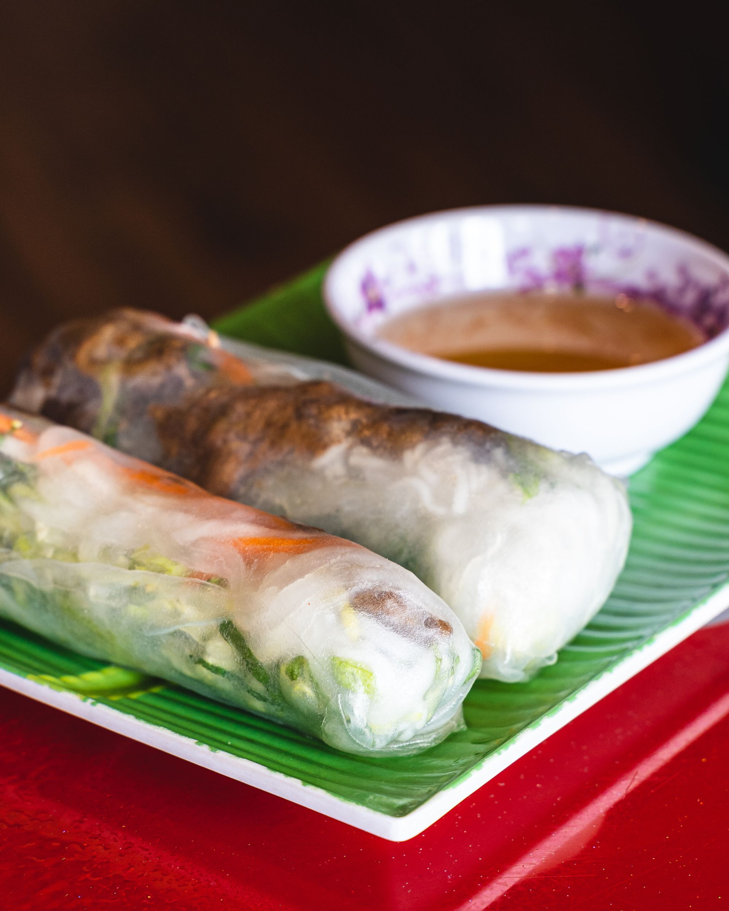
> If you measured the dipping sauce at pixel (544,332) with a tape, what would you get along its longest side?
7.1 cm
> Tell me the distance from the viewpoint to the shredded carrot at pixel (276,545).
28.6 cm
